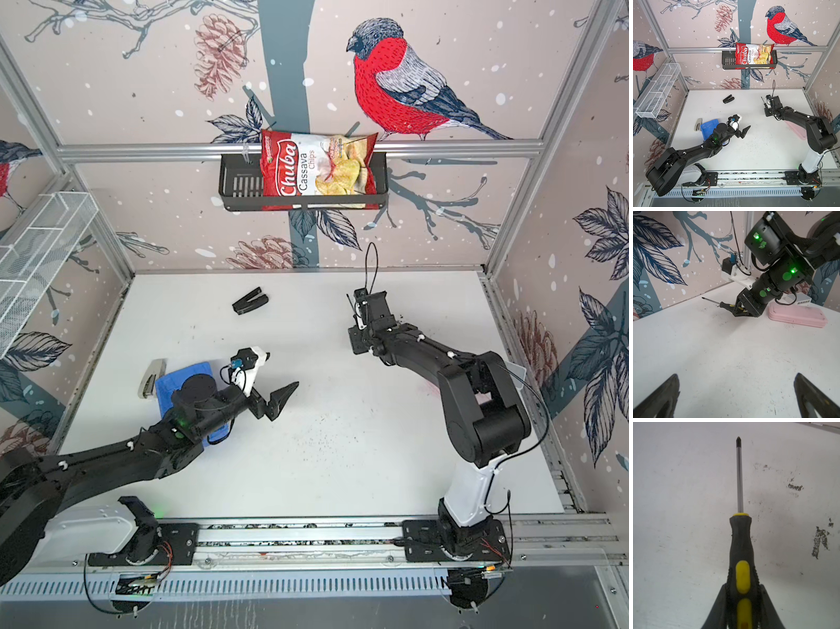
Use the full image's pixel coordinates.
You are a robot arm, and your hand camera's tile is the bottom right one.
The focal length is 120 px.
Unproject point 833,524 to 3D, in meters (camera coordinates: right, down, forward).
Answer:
(0.158, -0.002, 0.180)

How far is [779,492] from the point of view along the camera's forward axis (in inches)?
7.60

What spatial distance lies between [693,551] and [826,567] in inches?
7.71

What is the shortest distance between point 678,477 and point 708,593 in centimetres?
17.6

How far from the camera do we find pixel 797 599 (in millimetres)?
156

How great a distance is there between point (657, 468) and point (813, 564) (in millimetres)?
289

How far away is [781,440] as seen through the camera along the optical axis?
8.60 inches

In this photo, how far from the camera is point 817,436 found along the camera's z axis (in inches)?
8.70

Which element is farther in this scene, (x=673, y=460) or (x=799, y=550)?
(x=673, y=460)

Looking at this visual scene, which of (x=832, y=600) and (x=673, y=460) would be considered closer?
(x=832, y=600)

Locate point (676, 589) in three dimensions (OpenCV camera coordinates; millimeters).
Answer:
(-79, 80, 161)

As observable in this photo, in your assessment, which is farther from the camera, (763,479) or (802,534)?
(763,479)

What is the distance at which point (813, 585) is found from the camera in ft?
0.524

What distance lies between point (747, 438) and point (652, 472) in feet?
0.585

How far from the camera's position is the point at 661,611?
0.508 ft

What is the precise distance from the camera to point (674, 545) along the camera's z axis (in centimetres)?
17.4

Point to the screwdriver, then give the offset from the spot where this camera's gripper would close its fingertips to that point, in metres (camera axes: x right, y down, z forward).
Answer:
(740, 538), offset (-0.002, -0.040, -0.007)

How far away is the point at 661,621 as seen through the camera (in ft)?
0.500
